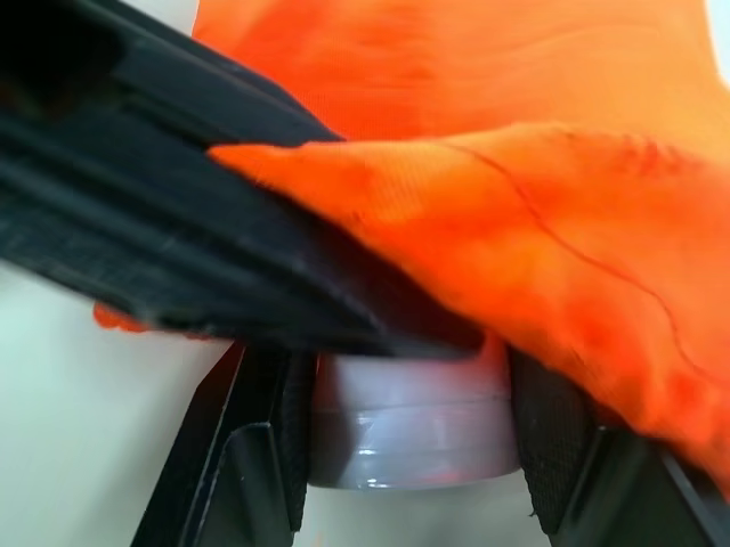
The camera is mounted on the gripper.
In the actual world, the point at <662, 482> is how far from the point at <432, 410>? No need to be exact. 3 centimeters.
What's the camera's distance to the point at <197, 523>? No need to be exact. 5 centimeters.
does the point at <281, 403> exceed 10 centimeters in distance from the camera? No.
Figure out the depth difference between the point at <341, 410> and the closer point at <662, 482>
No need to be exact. 2 centimeters.
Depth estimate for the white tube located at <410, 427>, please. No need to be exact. 7 centimeters.
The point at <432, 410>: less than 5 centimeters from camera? No.
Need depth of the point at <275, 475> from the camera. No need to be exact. 6 centimeters.
